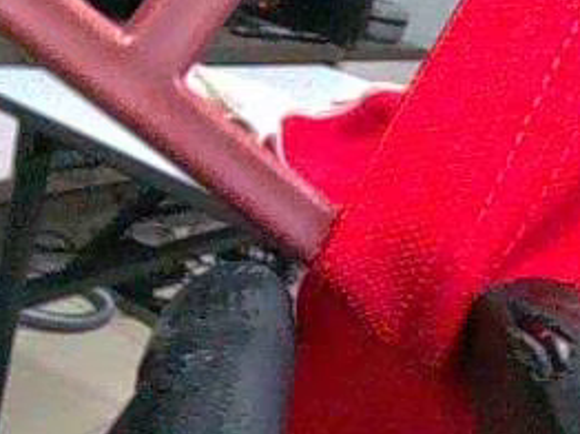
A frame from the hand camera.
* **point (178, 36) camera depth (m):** 0.086
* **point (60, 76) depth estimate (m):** 0.084
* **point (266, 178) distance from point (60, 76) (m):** 0.022
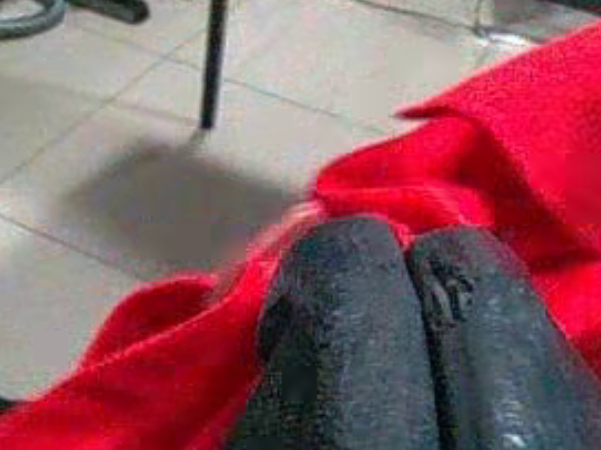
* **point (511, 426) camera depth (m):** 0.062
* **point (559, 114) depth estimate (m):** 0.107
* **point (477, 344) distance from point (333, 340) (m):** 0.011
